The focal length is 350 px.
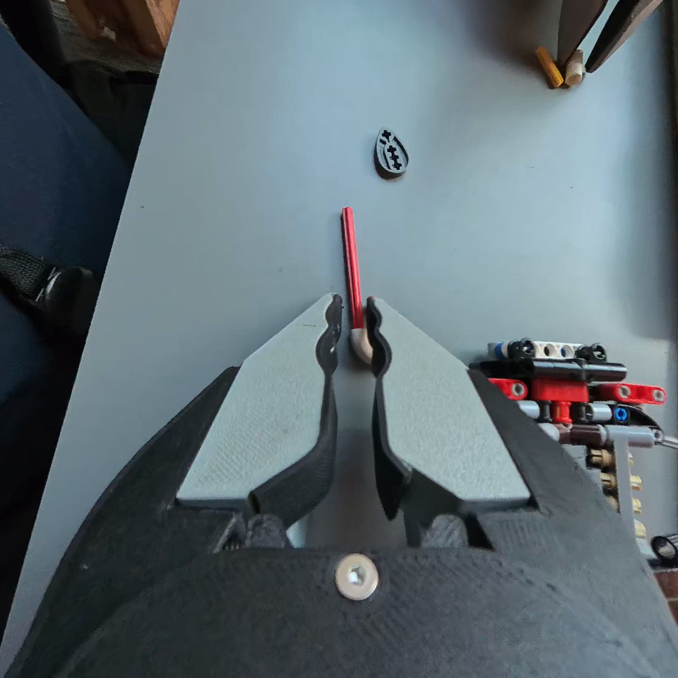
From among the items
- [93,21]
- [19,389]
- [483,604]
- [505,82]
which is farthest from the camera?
[93,21]

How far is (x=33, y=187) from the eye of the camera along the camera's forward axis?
16.6 cm

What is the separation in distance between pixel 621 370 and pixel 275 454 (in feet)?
0.434

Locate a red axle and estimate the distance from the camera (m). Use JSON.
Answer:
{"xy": [349, 251], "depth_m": 0.153}

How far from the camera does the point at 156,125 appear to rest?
6.05 inches

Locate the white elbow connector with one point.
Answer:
(359, 346)

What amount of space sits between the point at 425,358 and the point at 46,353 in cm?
17.5

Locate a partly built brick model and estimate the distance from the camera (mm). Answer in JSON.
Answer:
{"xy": [571, 392], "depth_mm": 132}

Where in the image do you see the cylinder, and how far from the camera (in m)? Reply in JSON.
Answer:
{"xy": [574, 71], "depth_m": 0.181}

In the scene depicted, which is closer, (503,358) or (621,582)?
(621,582)

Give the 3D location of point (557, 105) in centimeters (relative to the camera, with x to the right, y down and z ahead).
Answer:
(12.1, -12.8, 18.6)

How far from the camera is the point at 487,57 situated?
0.603ft

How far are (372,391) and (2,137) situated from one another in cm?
19.2

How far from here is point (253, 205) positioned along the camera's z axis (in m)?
0.155

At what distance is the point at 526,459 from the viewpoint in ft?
0.230

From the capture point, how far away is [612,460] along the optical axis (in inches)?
4.92

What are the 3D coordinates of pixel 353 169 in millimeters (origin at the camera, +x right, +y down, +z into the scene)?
(7, -80, 164)

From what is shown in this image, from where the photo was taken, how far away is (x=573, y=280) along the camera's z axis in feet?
0.563

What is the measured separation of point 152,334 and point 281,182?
0.085m

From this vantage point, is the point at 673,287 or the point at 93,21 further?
the point at 93,21

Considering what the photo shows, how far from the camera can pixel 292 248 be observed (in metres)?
0.154
